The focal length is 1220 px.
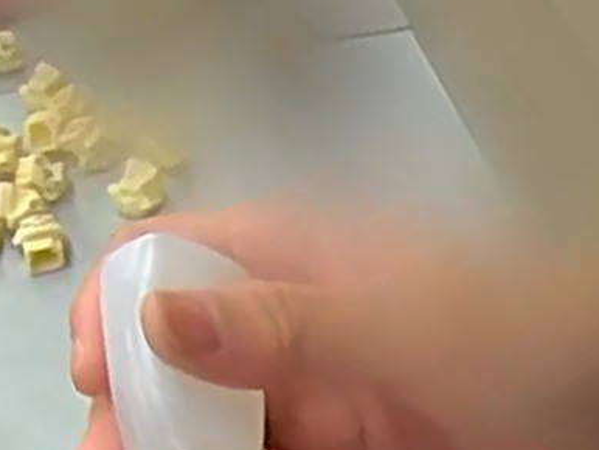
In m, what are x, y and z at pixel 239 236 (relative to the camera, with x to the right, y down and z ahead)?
(-0.013, 0.002, 0.262)

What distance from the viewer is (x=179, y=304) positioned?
0.221 metres

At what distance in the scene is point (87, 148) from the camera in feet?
1.210

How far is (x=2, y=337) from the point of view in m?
0.325

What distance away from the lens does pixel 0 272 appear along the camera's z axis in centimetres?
34.3

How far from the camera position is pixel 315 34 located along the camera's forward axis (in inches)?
27.50

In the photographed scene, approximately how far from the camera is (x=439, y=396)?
24.6cm

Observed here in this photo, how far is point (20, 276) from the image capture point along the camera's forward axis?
342mm

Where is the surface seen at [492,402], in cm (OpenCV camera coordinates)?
(3.8, 3.6, 25.0)

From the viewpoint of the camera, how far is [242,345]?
0.737 ft

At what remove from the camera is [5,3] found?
1.427ft
